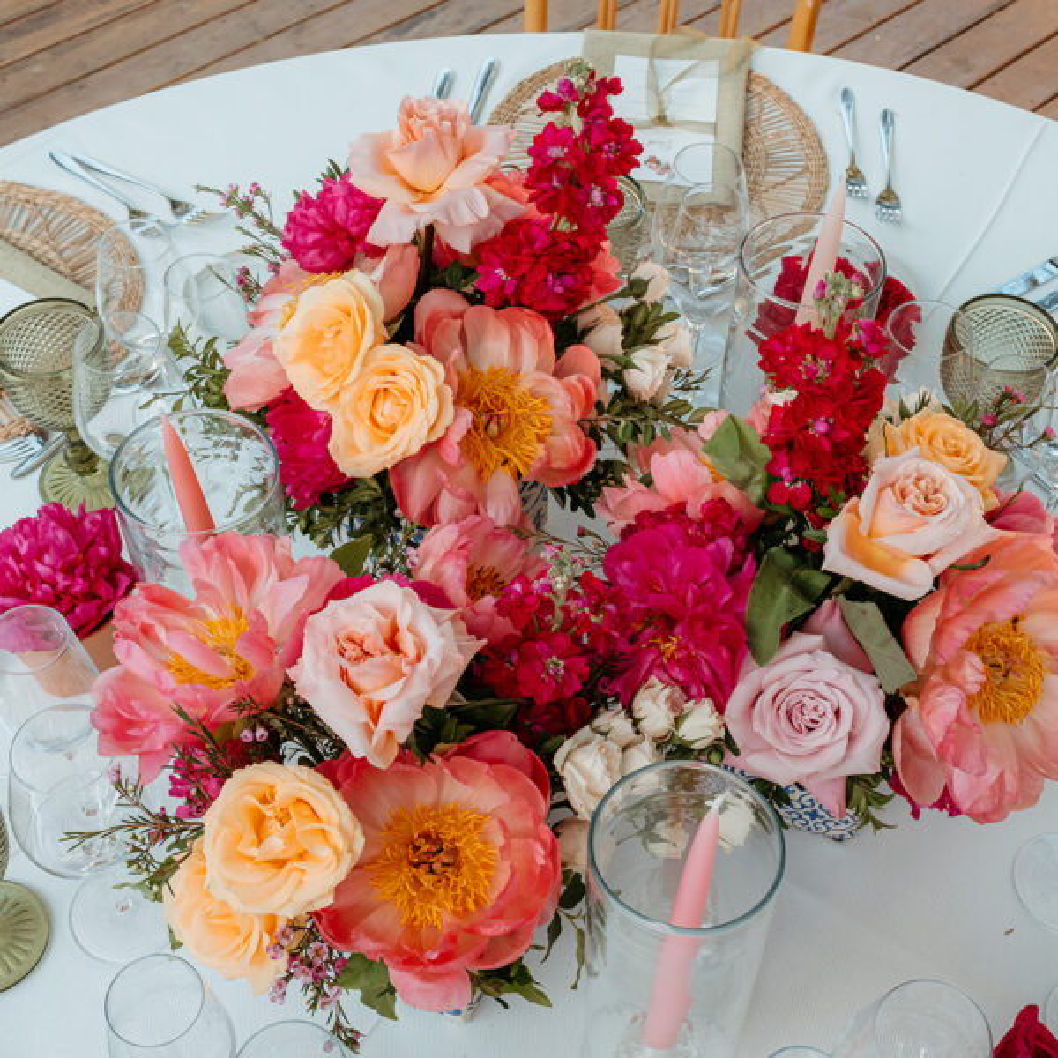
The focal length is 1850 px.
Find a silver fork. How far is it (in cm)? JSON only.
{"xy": [175, 203], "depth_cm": 178.6}
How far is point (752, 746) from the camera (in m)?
1.18
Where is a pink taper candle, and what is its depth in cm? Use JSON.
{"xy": [683, 946], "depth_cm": 107.8}
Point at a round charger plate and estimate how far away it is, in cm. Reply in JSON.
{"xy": [764, 141], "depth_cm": 184.8}
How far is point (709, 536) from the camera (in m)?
1.20
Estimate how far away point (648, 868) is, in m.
1.17
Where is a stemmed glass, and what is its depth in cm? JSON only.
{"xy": [74, 808], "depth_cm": 134.9}
